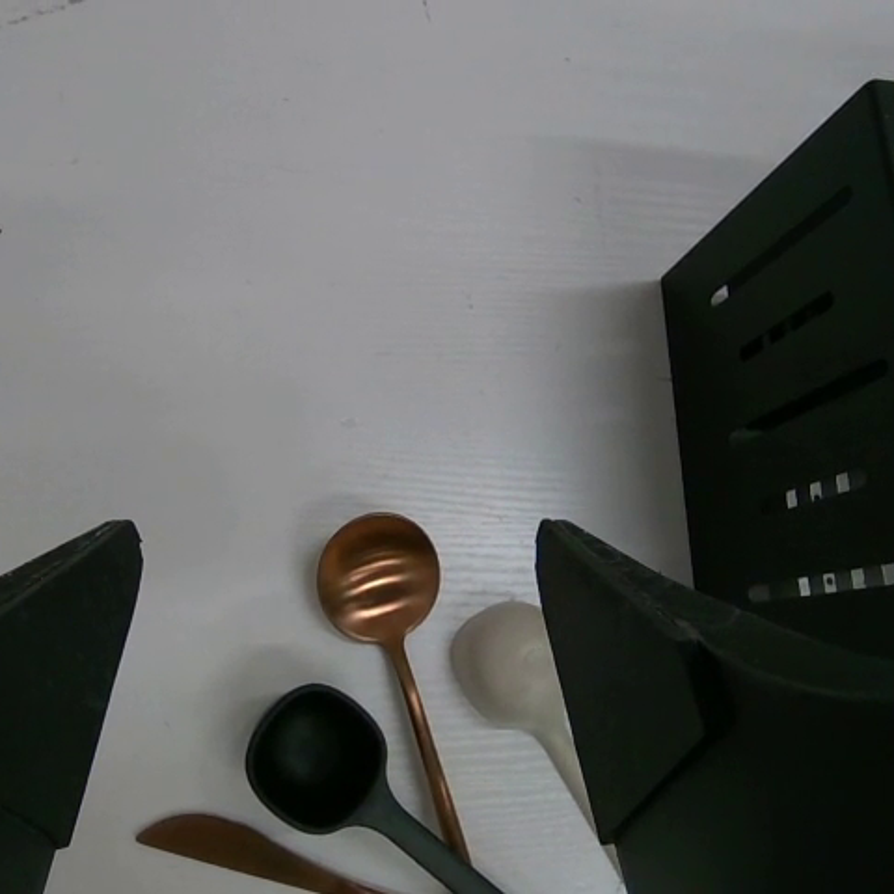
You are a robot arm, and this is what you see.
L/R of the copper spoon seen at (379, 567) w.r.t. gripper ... Right
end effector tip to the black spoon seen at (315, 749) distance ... 14 cm
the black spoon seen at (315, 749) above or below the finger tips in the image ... Below
